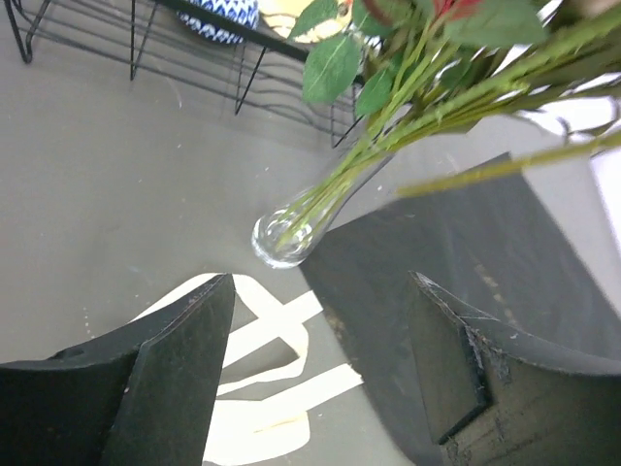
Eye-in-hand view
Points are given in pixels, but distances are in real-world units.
* **the spot at pixel (170, 253) to the spot at pixel (314, 206) straight line:** 15.7 cm
* **estimated depth of the spot at pixel (21, 93):** 38.1 cm
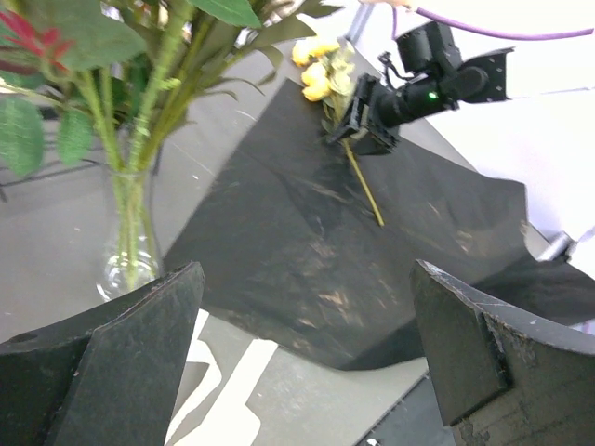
* **the spot at pixel (362, 263) to the spot at pixel (121, 98) straight line:** 41.2 cm
* **estimated depth of the spot at pixel (362, 263):** 54.4 cm
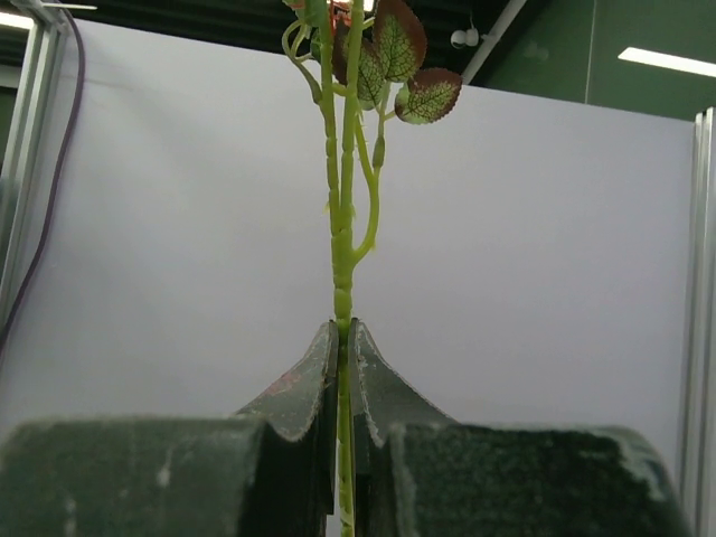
* **the spot at pixel (307, 121) to the spot at pixel (484, 256) straight line:** 33.6 cm
* **estimated depth of the spot at pixel (678, 182):** 68.7 cm
